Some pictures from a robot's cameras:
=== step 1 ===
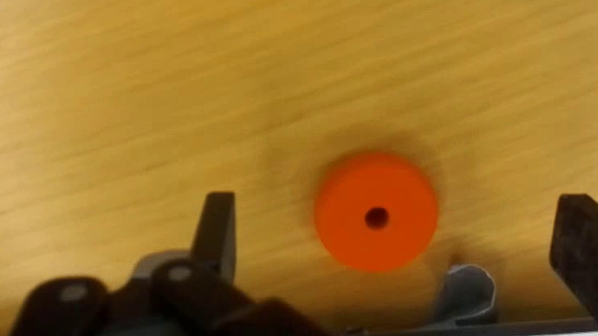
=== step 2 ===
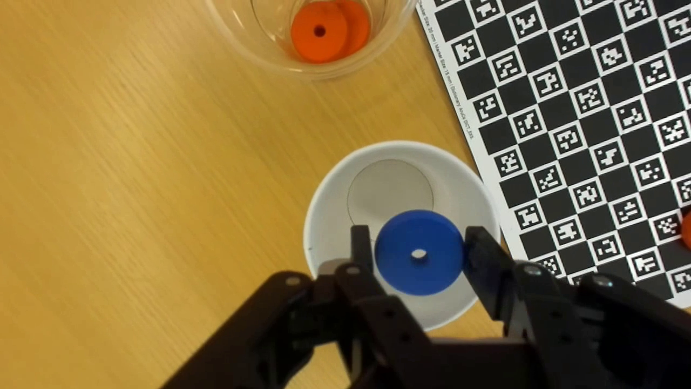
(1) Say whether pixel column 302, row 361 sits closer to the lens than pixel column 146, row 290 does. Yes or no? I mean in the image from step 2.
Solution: yes
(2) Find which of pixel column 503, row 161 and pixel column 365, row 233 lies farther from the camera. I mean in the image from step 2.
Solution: pixel column 503, row 161
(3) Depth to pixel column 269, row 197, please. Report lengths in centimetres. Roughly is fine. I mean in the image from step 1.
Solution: around 18cm
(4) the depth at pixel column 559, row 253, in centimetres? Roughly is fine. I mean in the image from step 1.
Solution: around 16cm
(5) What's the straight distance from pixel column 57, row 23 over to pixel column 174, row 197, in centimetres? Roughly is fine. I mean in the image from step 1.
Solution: around 6cm
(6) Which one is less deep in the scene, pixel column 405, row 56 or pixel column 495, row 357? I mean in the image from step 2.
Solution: pixel column 495, row 357
